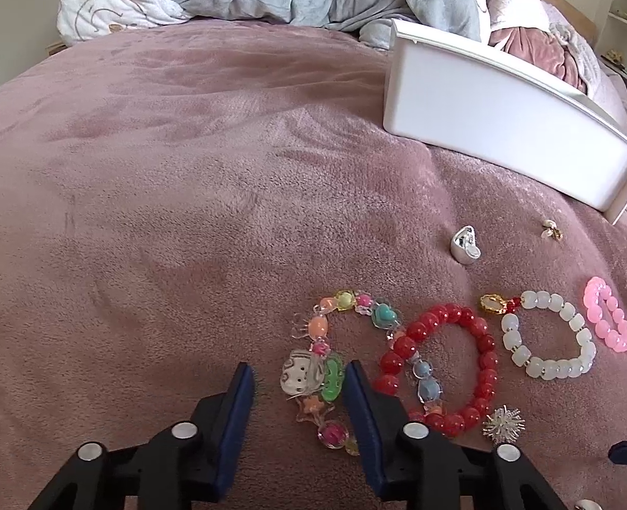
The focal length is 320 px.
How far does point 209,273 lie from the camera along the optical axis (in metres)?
0.144

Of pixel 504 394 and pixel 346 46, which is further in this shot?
pixel 346 46

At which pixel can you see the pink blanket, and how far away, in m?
(135,245), 0.149 m

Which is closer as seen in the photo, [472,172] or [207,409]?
[207,409]

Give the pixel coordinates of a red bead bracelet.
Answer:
[489,359]

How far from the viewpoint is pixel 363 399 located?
91 millimetres

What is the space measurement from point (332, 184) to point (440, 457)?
17.2cm

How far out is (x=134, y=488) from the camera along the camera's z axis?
54mm

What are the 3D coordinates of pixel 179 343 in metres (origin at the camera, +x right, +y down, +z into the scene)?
(-0.055, 0.036, 0.119)

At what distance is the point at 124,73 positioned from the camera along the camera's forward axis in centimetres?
33.6

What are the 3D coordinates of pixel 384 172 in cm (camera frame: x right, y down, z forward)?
(5.1, -5.9, 22.0)

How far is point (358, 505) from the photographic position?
8.8 centimetres

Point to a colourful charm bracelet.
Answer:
[333, 328]

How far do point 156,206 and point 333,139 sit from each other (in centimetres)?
15.0

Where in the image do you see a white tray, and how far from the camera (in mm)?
(498,141), 248 mm

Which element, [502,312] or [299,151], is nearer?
[502,312]

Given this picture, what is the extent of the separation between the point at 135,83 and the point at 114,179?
0.749 feet

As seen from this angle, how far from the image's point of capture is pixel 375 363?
127 mm

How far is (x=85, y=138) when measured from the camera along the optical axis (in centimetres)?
21.7

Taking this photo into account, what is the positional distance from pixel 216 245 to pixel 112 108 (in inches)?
9.73

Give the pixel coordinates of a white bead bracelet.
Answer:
[550,367]

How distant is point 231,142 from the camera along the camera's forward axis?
23.2cm
